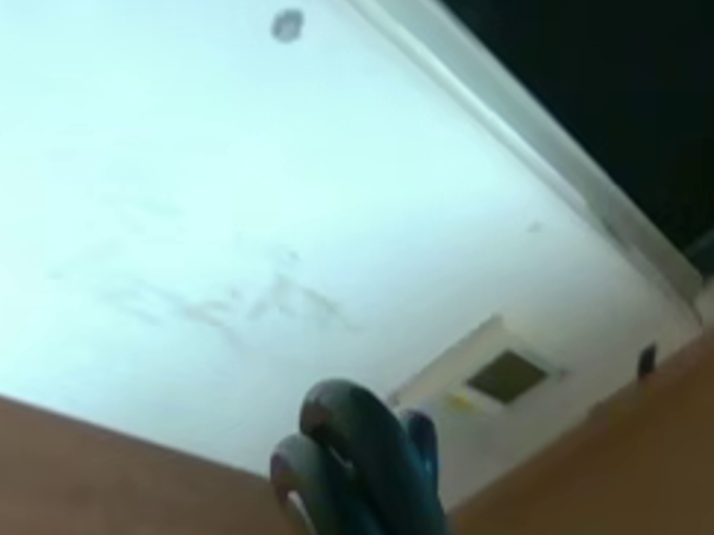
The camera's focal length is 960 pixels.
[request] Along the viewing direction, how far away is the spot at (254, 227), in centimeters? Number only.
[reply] 63.7
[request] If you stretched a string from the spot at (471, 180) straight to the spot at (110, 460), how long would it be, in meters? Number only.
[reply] 0.337
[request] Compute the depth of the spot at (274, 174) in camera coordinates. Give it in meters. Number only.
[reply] 0.609
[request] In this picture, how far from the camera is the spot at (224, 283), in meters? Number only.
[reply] 0.665
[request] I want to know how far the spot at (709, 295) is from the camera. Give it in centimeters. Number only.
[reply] 93.4
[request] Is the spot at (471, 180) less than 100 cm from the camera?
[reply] Yes
